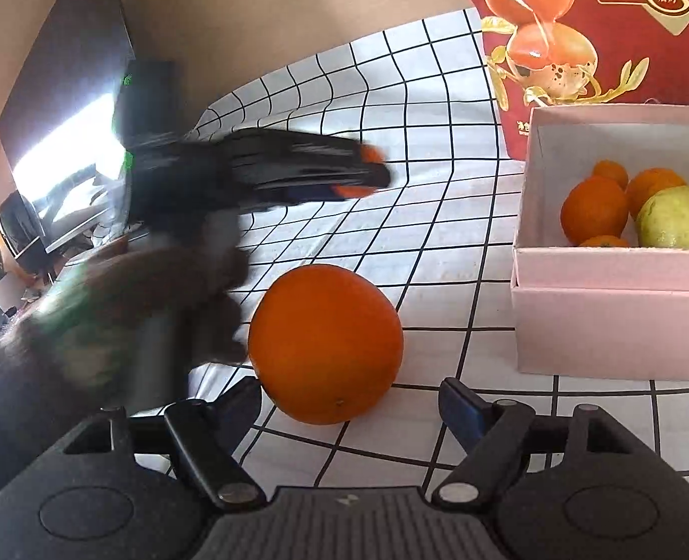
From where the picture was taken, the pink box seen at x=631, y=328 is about 11 cm away.
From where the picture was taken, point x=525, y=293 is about 13 cm away.
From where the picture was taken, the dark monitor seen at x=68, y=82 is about 42 cm away.
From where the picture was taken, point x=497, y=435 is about 7 cm away.
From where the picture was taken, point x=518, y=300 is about 13 cm away.
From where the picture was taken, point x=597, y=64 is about 20 cm away.
